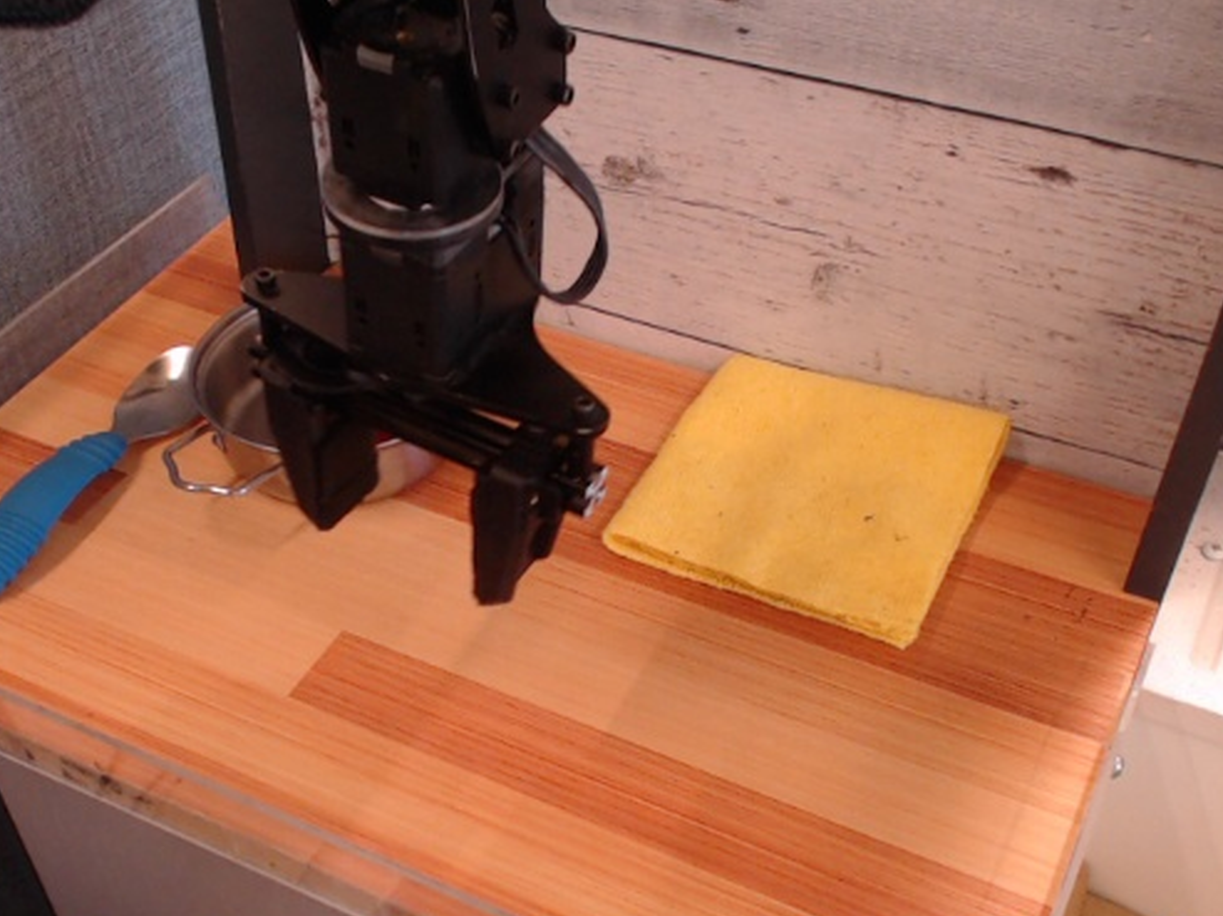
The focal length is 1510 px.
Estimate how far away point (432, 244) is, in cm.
31.8
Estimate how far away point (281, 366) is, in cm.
37.7
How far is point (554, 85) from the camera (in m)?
0.321
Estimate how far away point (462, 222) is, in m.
0.318
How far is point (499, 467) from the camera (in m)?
0.355
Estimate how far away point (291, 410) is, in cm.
38.0
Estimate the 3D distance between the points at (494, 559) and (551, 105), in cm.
11.0
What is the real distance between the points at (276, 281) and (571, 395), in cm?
8.4
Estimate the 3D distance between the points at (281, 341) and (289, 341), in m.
0.002
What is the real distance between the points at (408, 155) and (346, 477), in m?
0.120
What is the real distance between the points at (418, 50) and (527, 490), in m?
0.102
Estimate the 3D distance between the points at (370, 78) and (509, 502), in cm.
10.2
